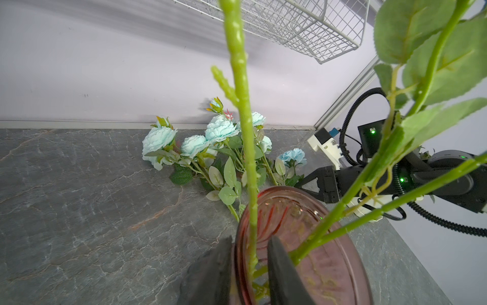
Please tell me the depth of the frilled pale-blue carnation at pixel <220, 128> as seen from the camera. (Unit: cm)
~35.6 centimeters
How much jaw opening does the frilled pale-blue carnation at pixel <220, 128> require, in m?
~0.062 meters
